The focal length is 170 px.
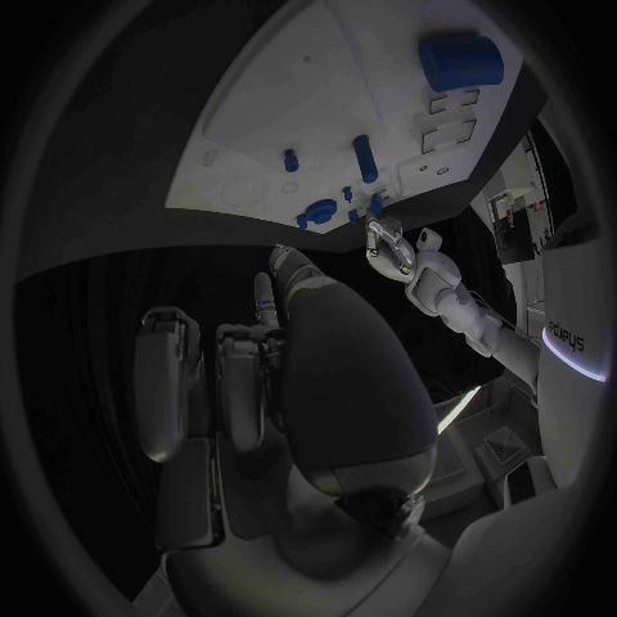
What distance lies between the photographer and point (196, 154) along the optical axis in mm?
115

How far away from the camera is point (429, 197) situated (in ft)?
1.090

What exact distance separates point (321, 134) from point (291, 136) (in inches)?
1.11

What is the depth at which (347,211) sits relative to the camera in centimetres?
34.9

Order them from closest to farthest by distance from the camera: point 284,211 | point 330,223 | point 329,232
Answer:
point 284,211, point 330,223, point 329,232

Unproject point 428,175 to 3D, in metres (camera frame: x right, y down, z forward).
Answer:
(0.216, -0.185, 0.220)

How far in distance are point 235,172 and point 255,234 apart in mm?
193

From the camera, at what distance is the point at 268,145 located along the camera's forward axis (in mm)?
124

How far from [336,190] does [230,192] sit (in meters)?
0.167

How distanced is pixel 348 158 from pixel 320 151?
3.9 cm

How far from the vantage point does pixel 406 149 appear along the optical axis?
0.170 m

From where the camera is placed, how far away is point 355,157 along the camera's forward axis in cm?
16.1

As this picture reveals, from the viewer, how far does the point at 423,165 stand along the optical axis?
0.191 metres

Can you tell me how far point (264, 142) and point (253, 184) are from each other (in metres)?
0.079

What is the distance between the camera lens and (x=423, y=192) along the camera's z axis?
0.965 feet

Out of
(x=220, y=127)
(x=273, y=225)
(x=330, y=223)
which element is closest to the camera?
(x=220, y=127)

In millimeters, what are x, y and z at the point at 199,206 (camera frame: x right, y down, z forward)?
(-140, -108, 188)

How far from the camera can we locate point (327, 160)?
6.36 inches

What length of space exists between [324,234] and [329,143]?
346 mm

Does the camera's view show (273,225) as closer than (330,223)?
Yes

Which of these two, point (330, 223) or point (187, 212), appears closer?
point (187, 212)

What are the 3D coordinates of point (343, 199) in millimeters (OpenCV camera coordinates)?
(73, -162, 295)

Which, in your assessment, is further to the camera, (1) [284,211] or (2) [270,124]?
(1) [284,211]
